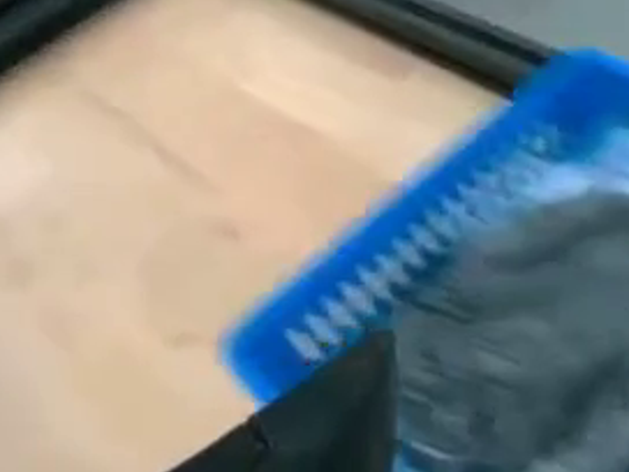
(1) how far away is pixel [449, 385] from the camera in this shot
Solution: 17.9 cm
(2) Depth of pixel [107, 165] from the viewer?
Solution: 36.3 cm
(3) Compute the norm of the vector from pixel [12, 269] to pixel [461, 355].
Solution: 22.1 cm
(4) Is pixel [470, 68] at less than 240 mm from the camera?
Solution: no
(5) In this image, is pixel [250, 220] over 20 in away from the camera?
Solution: no
